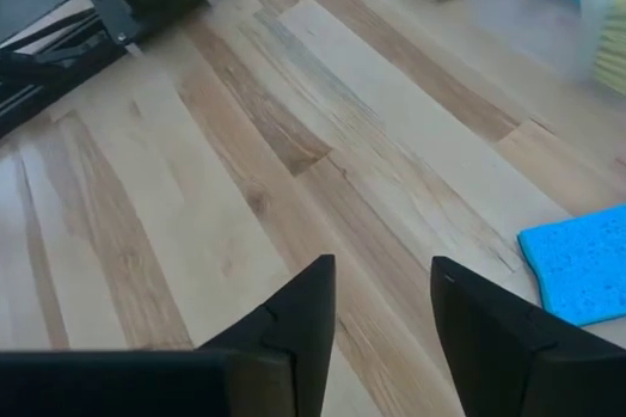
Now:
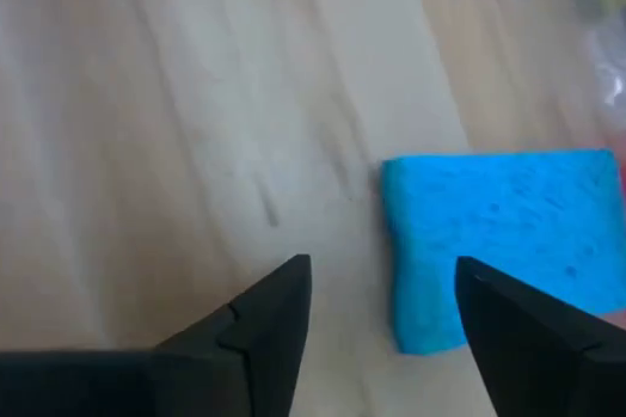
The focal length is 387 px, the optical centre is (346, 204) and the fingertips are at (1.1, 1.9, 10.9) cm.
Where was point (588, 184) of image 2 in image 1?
out of view
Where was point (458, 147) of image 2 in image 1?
[563, 218]
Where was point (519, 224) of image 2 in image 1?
[613, 249]
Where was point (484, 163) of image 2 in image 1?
[580, 220]
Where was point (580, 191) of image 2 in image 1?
out of view
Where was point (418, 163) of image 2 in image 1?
[533, 231]
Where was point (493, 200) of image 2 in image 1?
[591, 239]
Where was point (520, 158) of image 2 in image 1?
[607, 211]
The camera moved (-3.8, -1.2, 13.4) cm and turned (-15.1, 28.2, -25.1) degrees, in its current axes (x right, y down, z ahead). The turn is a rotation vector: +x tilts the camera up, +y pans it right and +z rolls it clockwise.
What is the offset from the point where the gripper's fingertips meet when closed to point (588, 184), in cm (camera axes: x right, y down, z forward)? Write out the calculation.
In image 1: out of view, so can't triangulate
Depth ≈ 14.9 cm
Right of the camera = (x - centre x) · depth / focal length = (588 - 346) · 14.9 / 387 = 9.3 cm
Down from the camera = (y - centre y) · depth / focal length = (184 - 204) · 14.9 / 387 = -0.8 cm
From the fingertips = (right, down, depth) - fingertips = (9.3, -0.8, 14.9) - (1.1, 1.9, 10.9) = (8.2, -2.7, 4.0) cm
Is that point where the fingertips would close? no
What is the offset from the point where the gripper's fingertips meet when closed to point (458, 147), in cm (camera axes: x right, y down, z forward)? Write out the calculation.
In image 1: (563, 218)
Lens distortion: small
Without the rotation = (563, 218) rotated by (15.1, -28.2, 25.1) degrees = (356, 162)
Shift in x = 356 - 458 = -102 px
Pixels from centre = 356 - 346 = 10 px
Depth = (focal length · move right - pixels from centre · move ahead) / shift = (387 · (-3.8) - 10 · 13.4) / (-102) = (-1470.6 - 134) / (-102) = -1604.6 / (-102) = 15.7 cm
Right of the camera = (x - centre x) · depth / focal length = (458 - 346) · 15.7 / 387 = 4.5 cm
Down from the camera = (y - centre y) · depth / focal length = (147 - 204) · 15.7 / 387 = -2.3 cm
From the fingertips = (right, down, depth) - fingertips = (4.5, -2.3, 15.7) - (1.1, 1.9, 10.9) = (3.4, -4.2, 4.8) cm
Is that point where the fingertips would close? no
